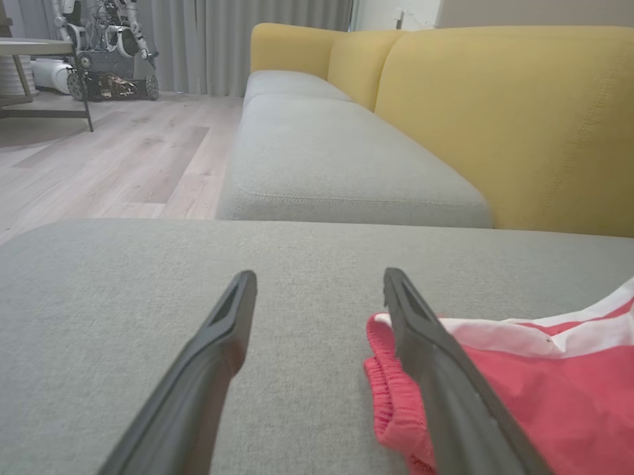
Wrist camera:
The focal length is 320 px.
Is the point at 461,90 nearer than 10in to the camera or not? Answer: No
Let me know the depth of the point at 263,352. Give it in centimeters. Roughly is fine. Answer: Approx. 23cm
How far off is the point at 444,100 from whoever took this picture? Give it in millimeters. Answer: Approx. 963mm
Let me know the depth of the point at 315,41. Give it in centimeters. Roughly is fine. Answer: Approx. 257cm
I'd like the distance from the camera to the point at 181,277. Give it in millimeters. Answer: Approx. 296mm
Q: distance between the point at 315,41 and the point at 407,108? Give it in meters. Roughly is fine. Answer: Approx. 1.75m
